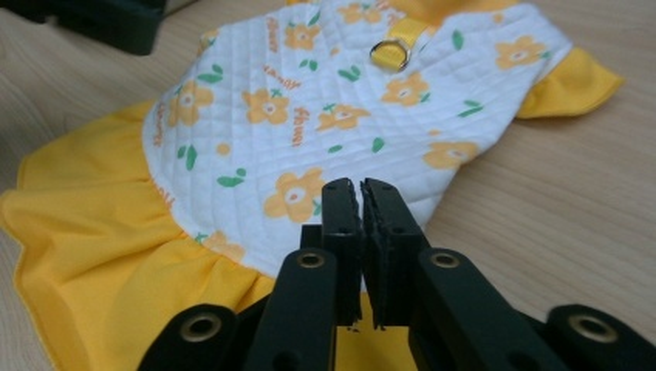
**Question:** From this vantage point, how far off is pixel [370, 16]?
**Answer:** 227 millimetres

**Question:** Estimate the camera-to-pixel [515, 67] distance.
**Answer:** 185 millimetres

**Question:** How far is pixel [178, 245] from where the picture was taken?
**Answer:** 153 millimetres

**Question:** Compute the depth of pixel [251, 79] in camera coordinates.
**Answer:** 210 millimetres

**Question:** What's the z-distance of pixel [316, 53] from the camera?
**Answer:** 224 millimetres

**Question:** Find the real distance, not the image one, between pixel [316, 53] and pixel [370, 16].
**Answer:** 45 millimetres

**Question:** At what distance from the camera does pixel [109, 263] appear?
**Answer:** 149 millimetres

